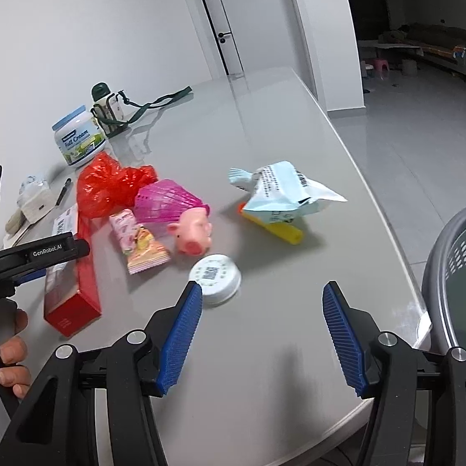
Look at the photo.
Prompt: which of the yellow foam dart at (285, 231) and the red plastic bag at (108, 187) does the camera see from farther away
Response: The red plastic bag.

